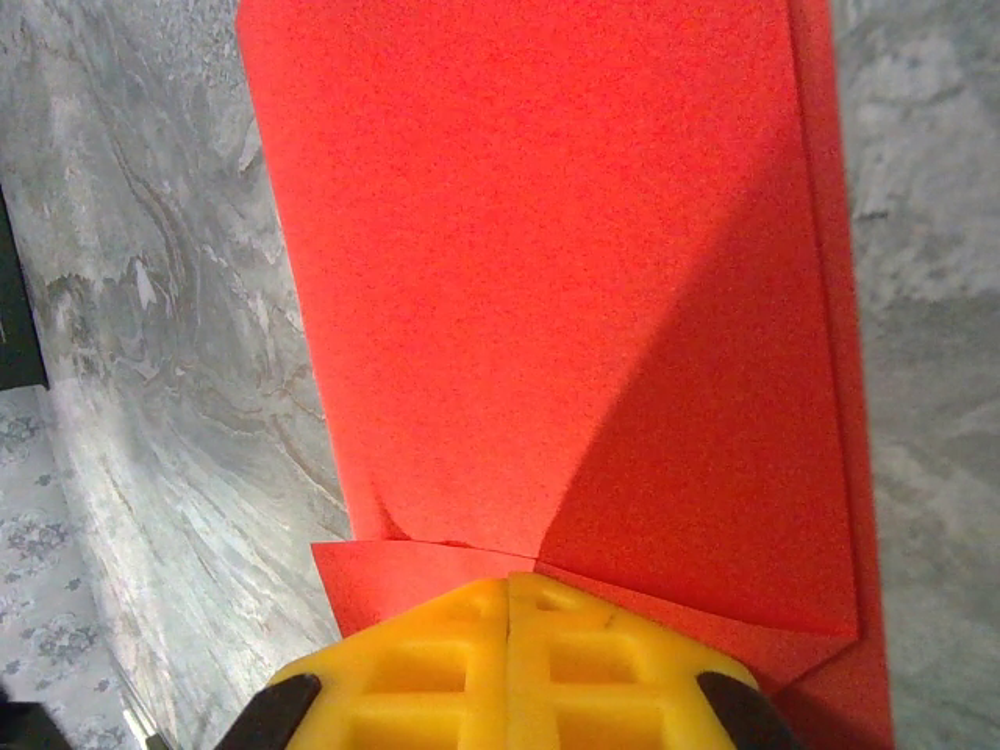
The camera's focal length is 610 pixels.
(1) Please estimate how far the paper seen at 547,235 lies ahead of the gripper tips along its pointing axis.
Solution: Roughly 0.5cm.
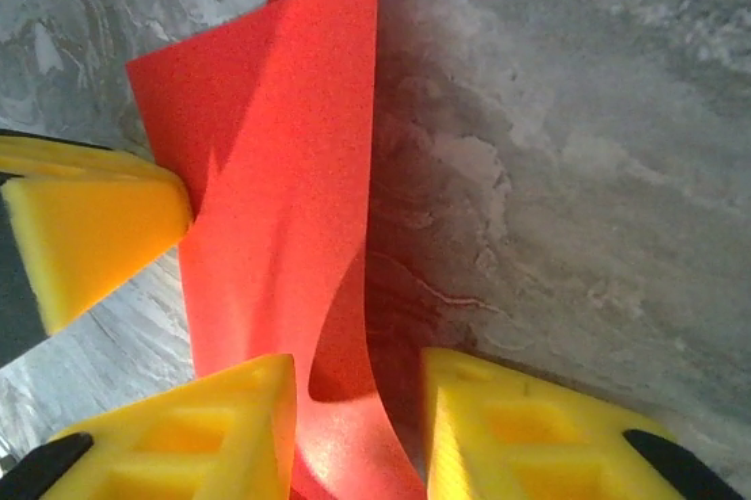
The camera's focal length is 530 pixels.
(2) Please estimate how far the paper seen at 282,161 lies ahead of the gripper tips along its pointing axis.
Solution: Roughly 3.4cm.
